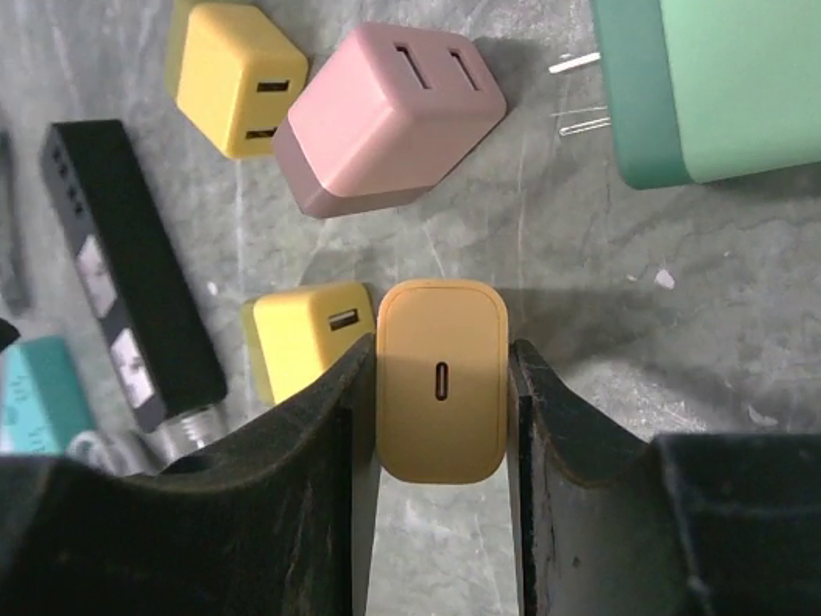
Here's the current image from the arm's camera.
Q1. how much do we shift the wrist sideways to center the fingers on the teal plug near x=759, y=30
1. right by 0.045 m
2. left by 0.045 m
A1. 1

